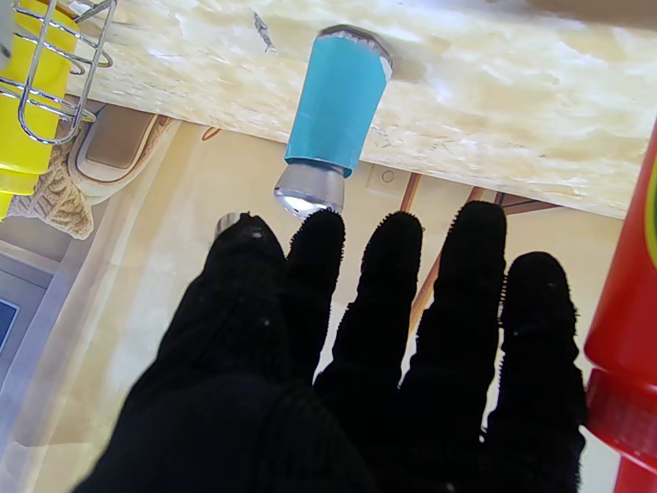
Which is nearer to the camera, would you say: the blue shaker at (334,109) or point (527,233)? The blue shaker at (334,109) and point (527,233) differ in depth, and the closer of them is the blue shaker at (334,109).
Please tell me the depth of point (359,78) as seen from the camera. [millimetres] Seen from the camera, point (359,78) lies at a depth of 183 millimetres.
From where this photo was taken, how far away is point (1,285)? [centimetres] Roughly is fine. Point (1,285) has a depth from the camera of 52 centimetres.
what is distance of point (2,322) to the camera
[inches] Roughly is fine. The distance between the lens and point (2,322) is 20 inches.
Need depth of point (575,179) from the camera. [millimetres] The camera is separated from point (575,179) by 286 millimetres.
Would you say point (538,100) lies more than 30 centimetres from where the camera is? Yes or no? no
